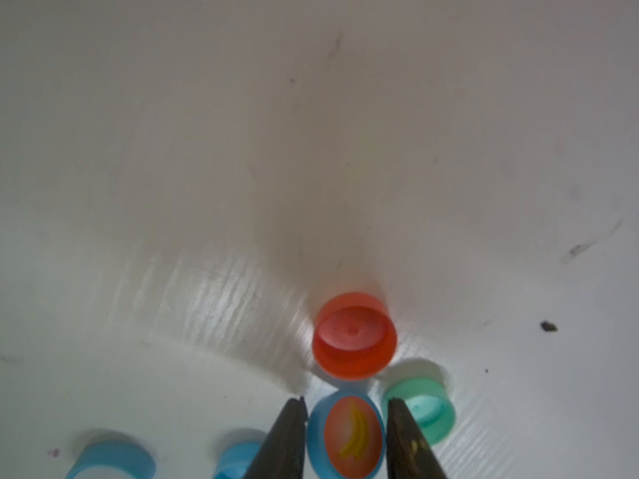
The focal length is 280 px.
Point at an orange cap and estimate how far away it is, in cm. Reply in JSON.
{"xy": [354, 330], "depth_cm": 9.2}
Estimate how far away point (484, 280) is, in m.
0.092
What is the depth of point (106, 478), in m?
0.100
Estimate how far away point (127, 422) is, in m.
0.100
